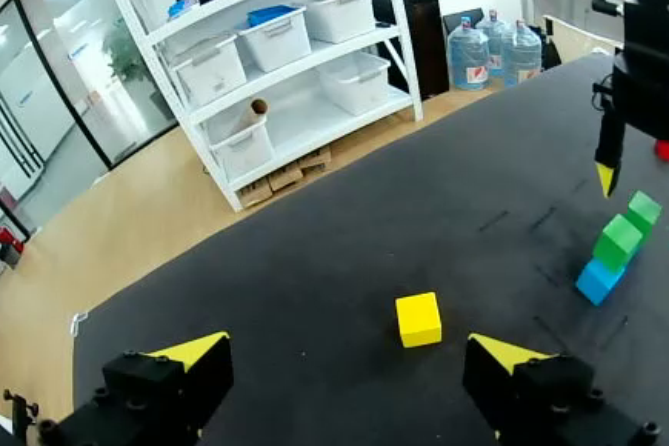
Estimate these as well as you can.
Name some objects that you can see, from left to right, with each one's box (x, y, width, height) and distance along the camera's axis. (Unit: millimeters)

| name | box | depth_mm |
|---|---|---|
| white plastic bin | [172, 34, 74, 74] | 1114 |
| white metal shelf | [189, 26, 209, 99] | 1259 |
| white metal shelf | [229, 88, 183, 104] | 1615 |
| white plastic bin | [238, 6, 73, 66] | 1169 |
| white plastic bin | [318, 52, 73, 63] | 1449 |
| yellow cube | [395, 292, 46, 56] | 221 |
| large water bottle | [448, 17, 41, 74] | 1584 |
| large water bottle | [477, 9, 32, 69] | 1554 |
| large water bottle | [501, 20, 40, 68] | 1407 |
| blue cube | [575, 258, 51, 48] | 200 |
| green cube | [594, 214, 50, 58] | 179 |

